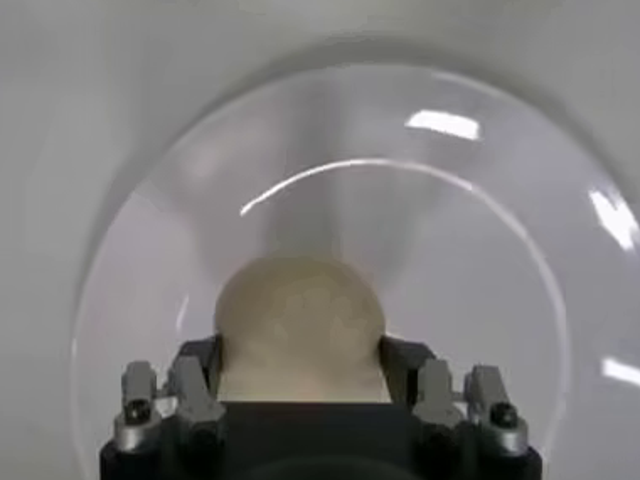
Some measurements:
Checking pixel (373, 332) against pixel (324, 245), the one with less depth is pixel (373, 332).
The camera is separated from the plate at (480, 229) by 32.1 centimetres.
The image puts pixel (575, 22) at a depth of 32.9 centimetres.
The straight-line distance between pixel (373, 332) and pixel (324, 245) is 8.0 centimetres.
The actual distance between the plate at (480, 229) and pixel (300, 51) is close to 14.2 centimetres.
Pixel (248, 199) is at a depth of 29.8 centimetres.
